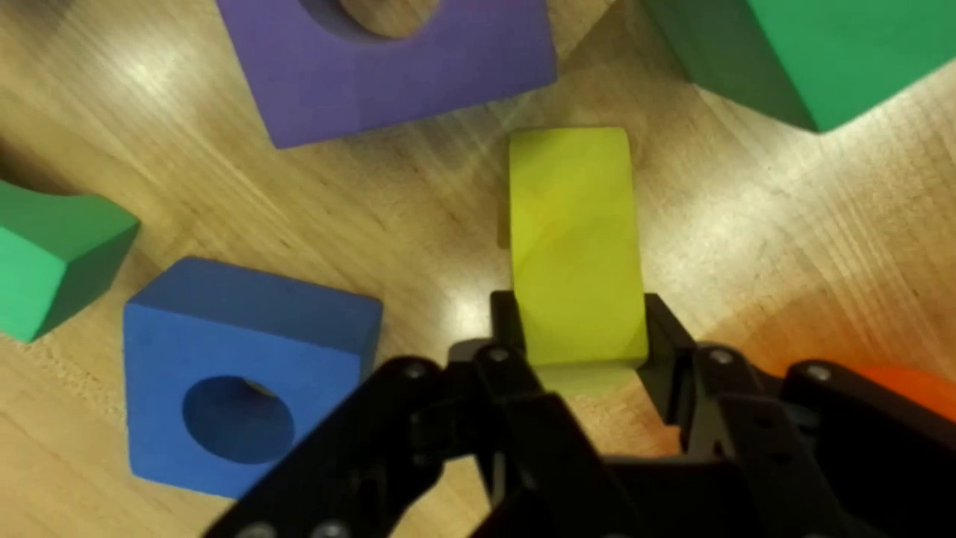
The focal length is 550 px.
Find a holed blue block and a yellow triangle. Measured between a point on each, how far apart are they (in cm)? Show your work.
Holed blue block: pixel (246, 354), depth ≈ 17.6 cm
Yellow triangle: pixel (577, 224), depth ≈ 16.2 cm
Gap in the image plane ≈ 11.2 cm
Depth gap = 17.6 - 16.2 = 1.4 cm
Total distance = √(gap in the image plane² + depth gap²) = √(11.2² + 1.4²) = 11.3 cm
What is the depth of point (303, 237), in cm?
20.0
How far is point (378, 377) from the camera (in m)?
0.115
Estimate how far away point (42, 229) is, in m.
0.170
